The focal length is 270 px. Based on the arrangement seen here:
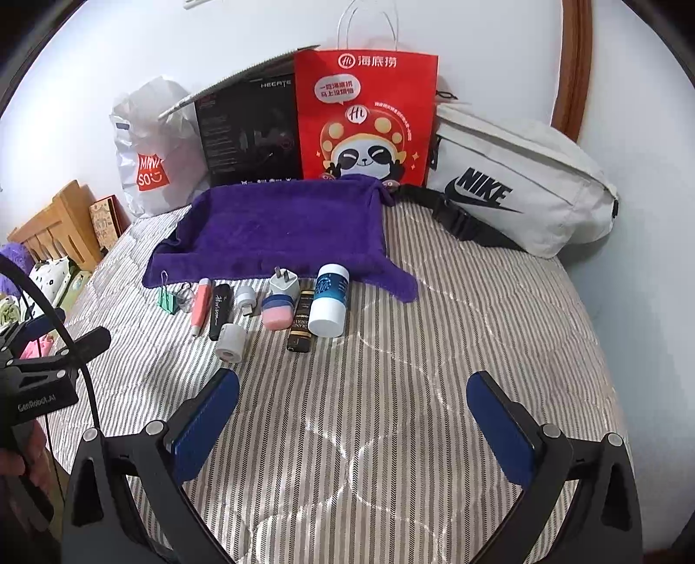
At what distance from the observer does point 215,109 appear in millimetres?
361

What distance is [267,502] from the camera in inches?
6.39

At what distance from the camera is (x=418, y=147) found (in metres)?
0.403

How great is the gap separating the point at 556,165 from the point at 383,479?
0.438m

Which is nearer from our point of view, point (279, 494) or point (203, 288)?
point (279, 494)

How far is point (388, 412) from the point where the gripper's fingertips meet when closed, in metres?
0.119

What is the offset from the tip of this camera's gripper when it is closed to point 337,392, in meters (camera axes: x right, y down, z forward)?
(-0.016, 0.054, 0.105)

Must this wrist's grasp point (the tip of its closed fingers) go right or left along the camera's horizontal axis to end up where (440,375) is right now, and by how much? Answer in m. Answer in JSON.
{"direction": "right", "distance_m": 0.085}

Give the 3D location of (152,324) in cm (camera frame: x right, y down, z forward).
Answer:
(-26.8, 4.0, 28.0)

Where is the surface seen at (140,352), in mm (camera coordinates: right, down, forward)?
(-266, 73, 249)

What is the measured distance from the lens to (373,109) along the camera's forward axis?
360 mm

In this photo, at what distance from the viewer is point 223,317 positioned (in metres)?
0.276

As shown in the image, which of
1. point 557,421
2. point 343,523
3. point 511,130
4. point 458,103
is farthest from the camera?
point 458,103

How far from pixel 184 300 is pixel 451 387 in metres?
0.339

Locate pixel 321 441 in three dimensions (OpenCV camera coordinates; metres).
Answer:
(-0.028, 0.127, 0.204)

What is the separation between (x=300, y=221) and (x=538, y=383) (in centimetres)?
40.0

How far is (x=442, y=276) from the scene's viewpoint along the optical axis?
1.092 ft

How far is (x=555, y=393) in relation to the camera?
21.8 centimetres

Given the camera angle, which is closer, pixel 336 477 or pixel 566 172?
pixel 336 477

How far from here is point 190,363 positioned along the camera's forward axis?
0.247 meters

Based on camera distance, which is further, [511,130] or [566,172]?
[511,130]

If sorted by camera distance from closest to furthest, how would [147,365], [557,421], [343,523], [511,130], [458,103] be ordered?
[343,523], [557,421], [147,365], [511,130], [458,103]

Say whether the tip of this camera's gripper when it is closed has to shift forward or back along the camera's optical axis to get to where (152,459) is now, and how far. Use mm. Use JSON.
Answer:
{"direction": "back", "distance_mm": 82}

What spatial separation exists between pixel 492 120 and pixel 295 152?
35.2cm

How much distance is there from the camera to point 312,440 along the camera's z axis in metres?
0.203

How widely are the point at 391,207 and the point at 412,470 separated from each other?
400 mm

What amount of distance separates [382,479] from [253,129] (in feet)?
1.813
